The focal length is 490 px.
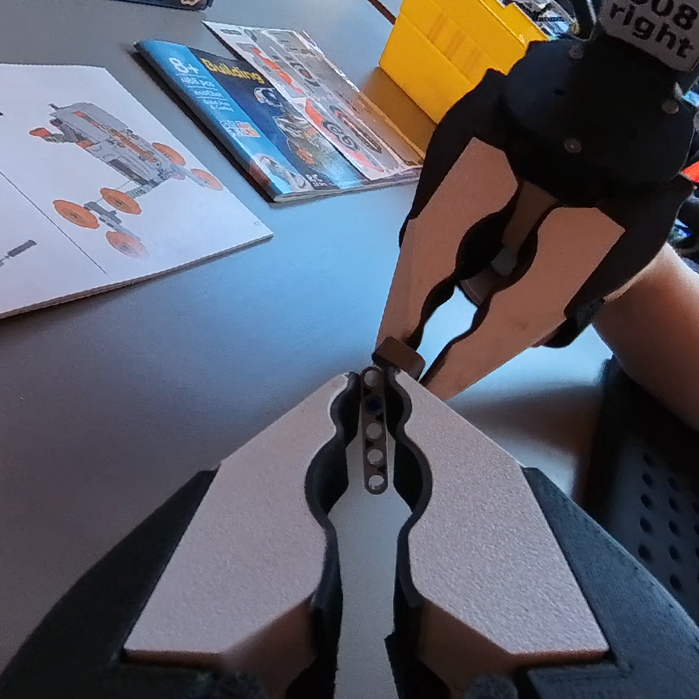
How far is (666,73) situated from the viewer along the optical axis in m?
0.193

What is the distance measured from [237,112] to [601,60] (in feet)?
0.706

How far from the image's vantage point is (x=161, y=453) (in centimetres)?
16.8

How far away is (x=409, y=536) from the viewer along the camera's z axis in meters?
0.077

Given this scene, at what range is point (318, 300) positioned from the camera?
26.6 cm

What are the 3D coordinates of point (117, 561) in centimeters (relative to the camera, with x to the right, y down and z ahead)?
(-3.6, 3.4, 7.5)

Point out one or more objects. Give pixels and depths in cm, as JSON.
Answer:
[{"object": "smaller closed blue-covered booklet", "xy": [260, 119], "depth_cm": 34.7}, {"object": "yellow plastic bin", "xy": [450, 43], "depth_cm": 51.8}, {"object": "thin grey perforated brick beam", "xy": [373, 436], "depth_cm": 13.6}]

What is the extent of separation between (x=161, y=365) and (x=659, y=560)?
0.261m

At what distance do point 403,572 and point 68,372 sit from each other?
0.145 meters

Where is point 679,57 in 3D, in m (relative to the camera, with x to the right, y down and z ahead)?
(0.116, -0.100, 0.184)

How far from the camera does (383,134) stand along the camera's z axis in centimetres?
45.5

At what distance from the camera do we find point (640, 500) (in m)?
0.267

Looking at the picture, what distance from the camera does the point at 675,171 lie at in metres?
0.179

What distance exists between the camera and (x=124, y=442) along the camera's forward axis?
0.164 metres
